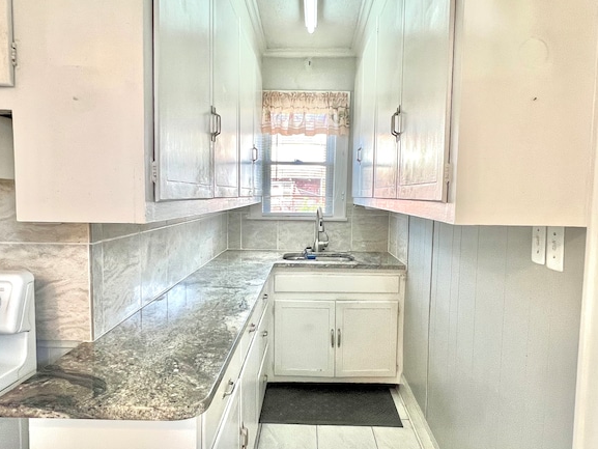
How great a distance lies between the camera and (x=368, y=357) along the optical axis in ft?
8.58

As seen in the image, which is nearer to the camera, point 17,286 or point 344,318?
point 17,286

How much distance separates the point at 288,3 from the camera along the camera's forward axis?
7.84 ft

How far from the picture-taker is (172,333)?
4.32ft

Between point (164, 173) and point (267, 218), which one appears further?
point (267, 218)

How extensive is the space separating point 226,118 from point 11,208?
93 cm

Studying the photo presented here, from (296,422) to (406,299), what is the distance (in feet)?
3.46

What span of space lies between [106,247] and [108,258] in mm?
43

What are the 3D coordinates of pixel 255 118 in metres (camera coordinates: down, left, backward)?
(-0.76, 0.31, -2.70)

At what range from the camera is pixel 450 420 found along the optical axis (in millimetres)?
1730

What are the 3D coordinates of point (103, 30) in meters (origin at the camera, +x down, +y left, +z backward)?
(-0.47, 0.47, -0.91)

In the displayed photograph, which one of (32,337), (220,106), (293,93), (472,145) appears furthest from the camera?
(293,93)

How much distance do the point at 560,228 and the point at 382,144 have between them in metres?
1.08

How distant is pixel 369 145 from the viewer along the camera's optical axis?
7.76ft

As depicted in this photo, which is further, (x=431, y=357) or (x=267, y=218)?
(x=267, y=218)

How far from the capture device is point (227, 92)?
5.81 ft

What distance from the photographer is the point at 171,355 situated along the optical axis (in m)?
1.14

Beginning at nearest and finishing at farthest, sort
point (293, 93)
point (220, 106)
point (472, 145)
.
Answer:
point (472, 145)
point (220, 106)
point (293, 93)

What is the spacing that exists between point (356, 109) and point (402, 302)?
5.03 ft

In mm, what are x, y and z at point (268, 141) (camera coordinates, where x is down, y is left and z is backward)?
(-717, 258, -3235)

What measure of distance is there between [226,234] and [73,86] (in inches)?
92.9

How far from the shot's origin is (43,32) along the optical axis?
91 cm

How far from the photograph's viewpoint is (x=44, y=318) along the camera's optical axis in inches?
47.2
